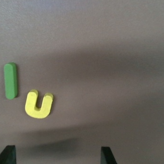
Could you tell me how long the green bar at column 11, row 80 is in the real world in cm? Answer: 3.4 cm
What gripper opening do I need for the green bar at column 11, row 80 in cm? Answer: 1.1 cm
